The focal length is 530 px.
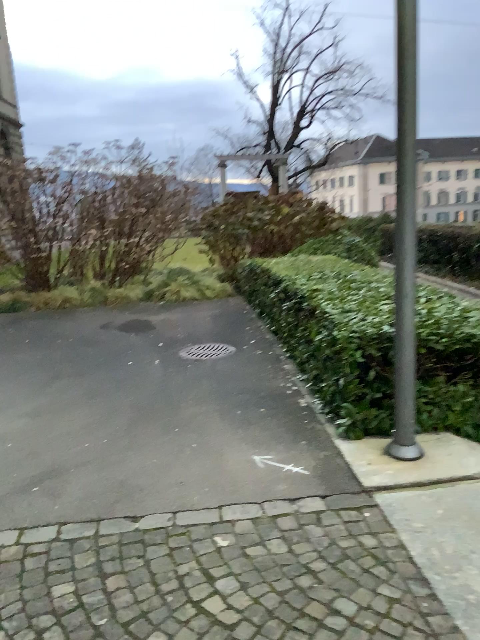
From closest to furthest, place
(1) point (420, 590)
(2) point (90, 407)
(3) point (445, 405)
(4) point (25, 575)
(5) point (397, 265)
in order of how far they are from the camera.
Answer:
(1) point (420, 590) → (4) point (25, 575) → (5) point (397, 265) → (3) point (445, 405) → (2) point (90, 407)

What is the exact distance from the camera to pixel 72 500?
2.81m

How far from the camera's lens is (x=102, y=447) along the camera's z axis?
343 centimetres

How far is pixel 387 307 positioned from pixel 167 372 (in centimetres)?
214

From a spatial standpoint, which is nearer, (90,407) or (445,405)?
(445,405)

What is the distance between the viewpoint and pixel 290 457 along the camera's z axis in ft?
10.4

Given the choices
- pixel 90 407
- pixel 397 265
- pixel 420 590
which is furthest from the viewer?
pixel 90 407

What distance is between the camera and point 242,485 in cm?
289

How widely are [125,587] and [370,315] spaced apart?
2.40 m

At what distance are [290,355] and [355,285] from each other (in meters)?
0.86

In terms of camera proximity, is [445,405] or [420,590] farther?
[445,405]

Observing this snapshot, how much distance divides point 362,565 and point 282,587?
0.37 metres

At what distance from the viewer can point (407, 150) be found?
2.66m

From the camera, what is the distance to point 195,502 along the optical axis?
274 centimetres

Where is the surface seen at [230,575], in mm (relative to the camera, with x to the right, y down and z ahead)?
(-37, 1090, 2211)

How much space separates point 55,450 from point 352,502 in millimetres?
1902

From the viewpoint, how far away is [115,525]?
257 centimetres

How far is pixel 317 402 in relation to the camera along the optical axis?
3.95 metres

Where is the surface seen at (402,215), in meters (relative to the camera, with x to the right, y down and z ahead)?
(0.86, -0.52, 2.81)

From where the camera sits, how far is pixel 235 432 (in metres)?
3.56

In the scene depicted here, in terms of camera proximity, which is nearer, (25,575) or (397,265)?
(25,575)

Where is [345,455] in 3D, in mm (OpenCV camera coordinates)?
(630, 843, 3156)

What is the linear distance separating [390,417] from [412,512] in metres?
0.86
